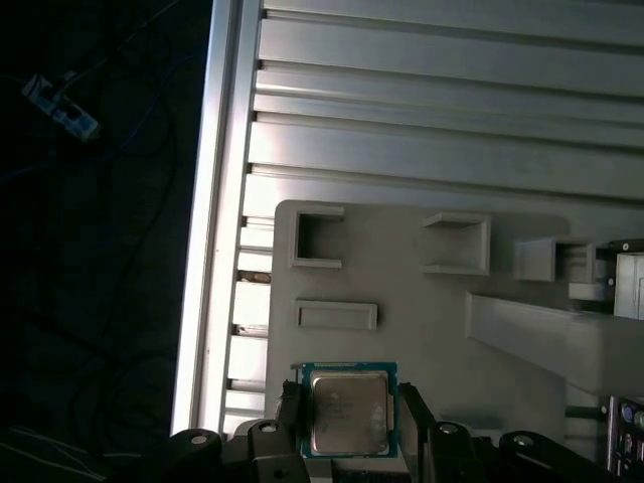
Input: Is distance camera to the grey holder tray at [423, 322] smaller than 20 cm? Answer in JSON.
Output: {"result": false}
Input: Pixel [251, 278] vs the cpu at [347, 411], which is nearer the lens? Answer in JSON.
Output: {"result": "cpu at [347, 411]"}
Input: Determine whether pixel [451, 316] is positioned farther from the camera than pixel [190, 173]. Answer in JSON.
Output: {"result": false}
